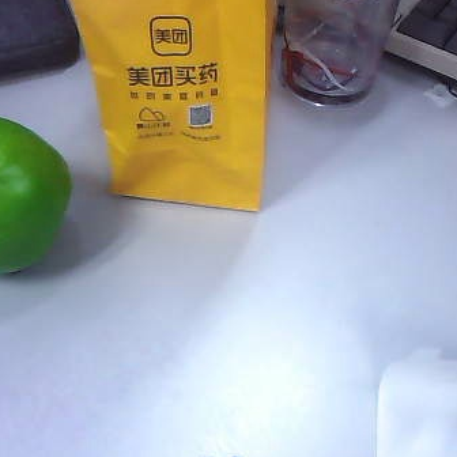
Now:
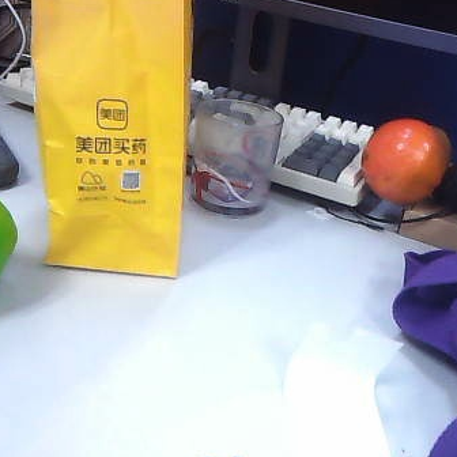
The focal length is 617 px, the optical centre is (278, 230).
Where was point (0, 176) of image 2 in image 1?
[58, 53]
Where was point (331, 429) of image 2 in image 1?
[429, 455]
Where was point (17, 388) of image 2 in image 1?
[81, 381]
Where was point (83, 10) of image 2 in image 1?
out of view
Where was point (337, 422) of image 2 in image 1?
[438, 445]
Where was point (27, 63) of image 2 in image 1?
out of view
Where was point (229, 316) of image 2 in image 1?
[319, 272]
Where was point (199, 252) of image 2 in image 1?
[288, 166]
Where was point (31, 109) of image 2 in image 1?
out of view
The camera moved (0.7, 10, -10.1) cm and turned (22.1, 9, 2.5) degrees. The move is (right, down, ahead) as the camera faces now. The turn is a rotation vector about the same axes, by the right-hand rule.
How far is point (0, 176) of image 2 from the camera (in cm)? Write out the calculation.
In image 1: (58, 53)
Lens distortion: small
With the camera's turn undone = (58, 53) rotated by (-22.1, -9, -2.5) degrees = (-53, 305)
Parallax in y = 305 - 176 = 129 px
Pixels from centre = 305 - 230 = 75 px
Depth = (focal length * move down - pixels from centre * move ahead) / parallax = (617 * 10 - 75 * (-10.1)) / 129 = (6170 - (-757.5)) / 129 = 6927.5 / 129 = 53.7 cm
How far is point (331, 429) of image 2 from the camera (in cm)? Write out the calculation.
In image 1: (429, 455)
Lens distortion: small
With the camera's turn undone = (429, 455) rotated by (-22.1, -9, -2.5) degrees = (371, 767)
Parallax in y = 767 - 429 = 338 px
Pixels from centre = 767 - 230 = 537 px
Depth = (focal length * move down - pixels from centre * move ahead) / parallax = (617 * 10 - 537 * (-10.1)) / 338 = (6170 - (-5423.7)) / 338 = 11593.7 / 338 = 34.3 cm
